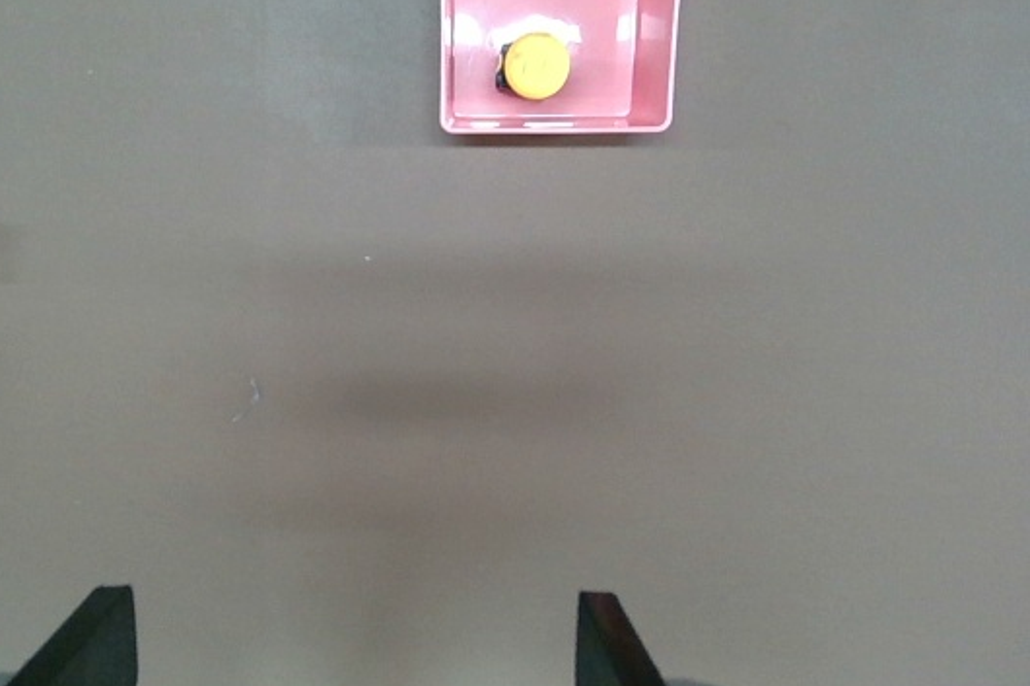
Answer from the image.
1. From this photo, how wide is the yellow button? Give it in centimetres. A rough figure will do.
4 cm.
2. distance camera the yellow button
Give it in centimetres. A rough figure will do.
45 cm.
